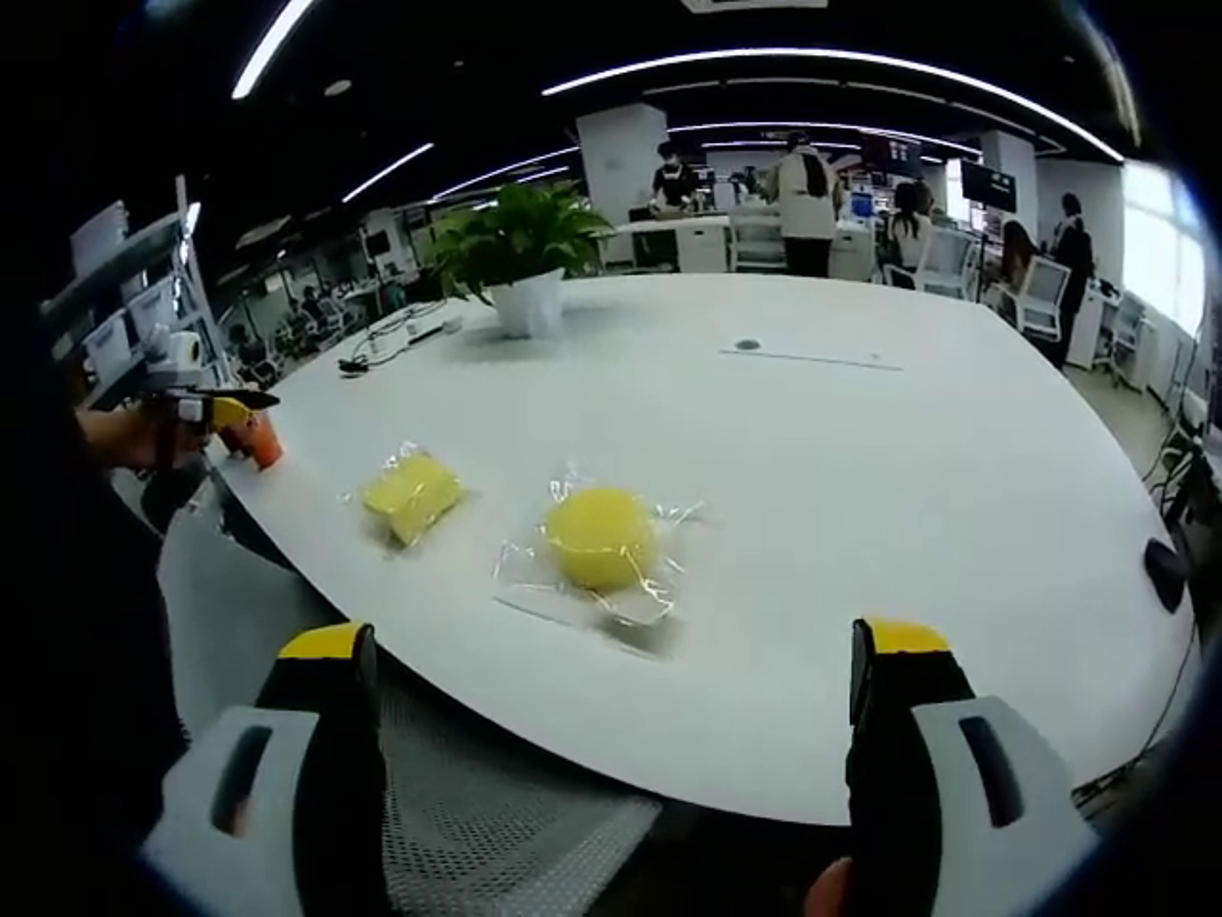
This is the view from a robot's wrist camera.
**How wide does the round yellow sample at pixel (600, 533) measure? Round it.**
The round yellow sample at pixel (600, 533): about 0.07 metres.

